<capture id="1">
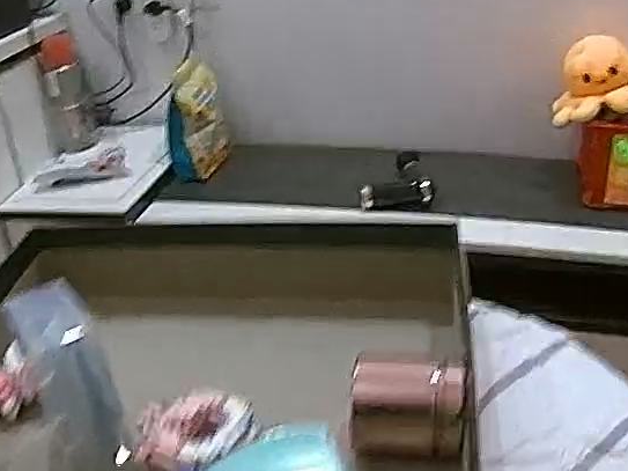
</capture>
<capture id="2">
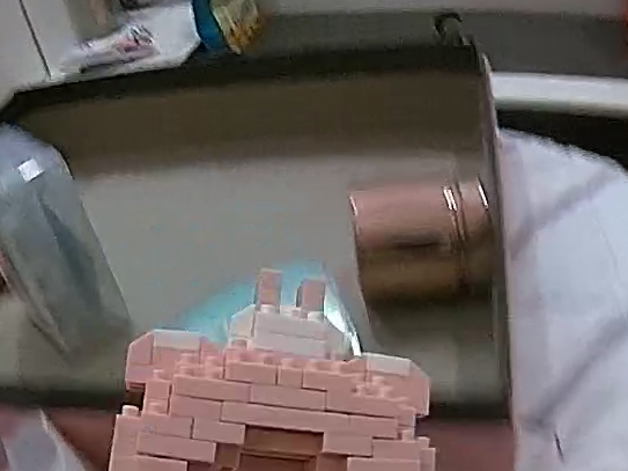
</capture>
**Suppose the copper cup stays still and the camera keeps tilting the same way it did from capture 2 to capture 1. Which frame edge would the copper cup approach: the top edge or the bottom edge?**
the bottom edge

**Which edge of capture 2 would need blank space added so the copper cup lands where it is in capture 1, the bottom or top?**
top

